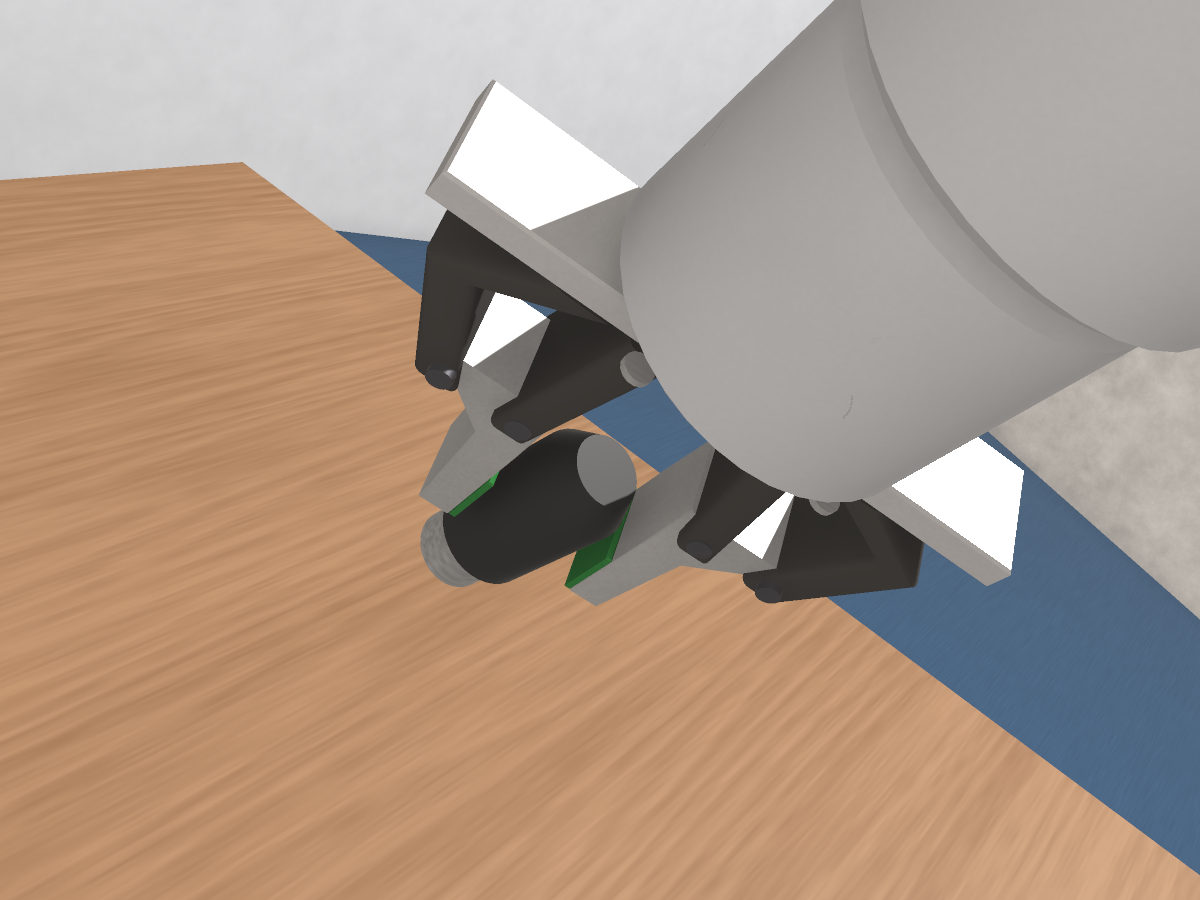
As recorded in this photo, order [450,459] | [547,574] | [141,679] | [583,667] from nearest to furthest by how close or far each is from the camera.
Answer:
1. [450,459]
2. [141,679]
3. [583,667]
4. [547,574]

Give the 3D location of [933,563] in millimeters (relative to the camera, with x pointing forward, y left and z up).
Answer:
(2397, -556, -189)

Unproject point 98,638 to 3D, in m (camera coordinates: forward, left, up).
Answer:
(0.357, 0.125, -0.047)

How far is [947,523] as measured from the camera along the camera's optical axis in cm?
21.9

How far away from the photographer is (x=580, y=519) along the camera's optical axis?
0.25 m

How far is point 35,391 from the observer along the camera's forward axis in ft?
1.41

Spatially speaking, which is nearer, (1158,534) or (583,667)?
(583,667)

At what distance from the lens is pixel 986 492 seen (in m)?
0.23

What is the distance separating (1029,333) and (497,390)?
0.09m

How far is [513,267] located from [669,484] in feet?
0.20

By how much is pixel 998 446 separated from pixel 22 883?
283.9 centimetres

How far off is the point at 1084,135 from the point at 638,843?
27.6cm

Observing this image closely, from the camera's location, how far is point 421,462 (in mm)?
486

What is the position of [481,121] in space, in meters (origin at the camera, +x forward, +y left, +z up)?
(0.200, 0.016, 0.046)

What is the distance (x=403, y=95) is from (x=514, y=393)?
7.439 ft

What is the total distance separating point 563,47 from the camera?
8.230ft

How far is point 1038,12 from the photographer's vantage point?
136mm

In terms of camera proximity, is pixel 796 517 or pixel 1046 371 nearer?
pixel 1046 371

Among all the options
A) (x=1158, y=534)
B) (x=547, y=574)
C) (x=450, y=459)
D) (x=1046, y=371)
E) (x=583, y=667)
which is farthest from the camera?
(x=1158, y=534)

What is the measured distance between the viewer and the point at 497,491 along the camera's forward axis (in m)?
0.26

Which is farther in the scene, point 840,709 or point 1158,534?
point 1158,534

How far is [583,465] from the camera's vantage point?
0.807ft

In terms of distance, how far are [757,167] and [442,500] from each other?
0.339ft
